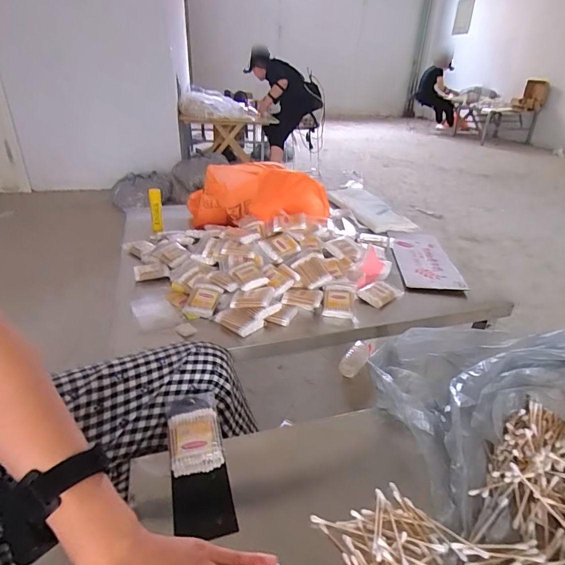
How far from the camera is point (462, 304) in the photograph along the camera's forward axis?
809 millimetres

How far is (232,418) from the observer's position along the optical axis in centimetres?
59.1

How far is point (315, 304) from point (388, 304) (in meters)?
0.165

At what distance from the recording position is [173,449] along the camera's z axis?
0.449 metres

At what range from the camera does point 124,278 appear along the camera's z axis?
94.3 cm

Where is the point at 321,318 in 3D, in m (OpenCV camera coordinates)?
(0.074, 0.069, 0.739)

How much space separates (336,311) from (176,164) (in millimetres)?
2354

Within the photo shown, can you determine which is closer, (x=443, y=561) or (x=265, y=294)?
(x=443, y=561)

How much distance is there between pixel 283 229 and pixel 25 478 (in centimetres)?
65.4

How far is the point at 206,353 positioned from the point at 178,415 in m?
0.107

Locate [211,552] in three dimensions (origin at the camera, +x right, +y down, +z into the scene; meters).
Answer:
(-0.062, 0.235, 0.340)

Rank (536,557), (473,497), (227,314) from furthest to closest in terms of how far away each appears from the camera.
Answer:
(227,314) > (473,497) > (536,557)

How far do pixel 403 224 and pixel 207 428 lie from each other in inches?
36.76

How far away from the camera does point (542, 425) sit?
449mm

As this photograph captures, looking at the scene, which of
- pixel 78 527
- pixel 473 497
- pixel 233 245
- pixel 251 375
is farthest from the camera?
pixel 251 375

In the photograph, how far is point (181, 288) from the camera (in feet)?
2.615

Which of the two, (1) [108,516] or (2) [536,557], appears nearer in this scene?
(1) [108,516]

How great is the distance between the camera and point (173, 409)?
506 mm

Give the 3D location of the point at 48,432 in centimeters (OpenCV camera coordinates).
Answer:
(-19.5, 12.5, 32.6)

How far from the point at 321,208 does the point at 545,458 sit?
698 mm

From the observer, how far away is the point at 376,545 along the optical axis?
0.358m

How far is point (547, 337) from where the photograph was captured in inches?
20.40

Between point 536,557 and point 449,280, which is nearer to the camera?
point 536,557
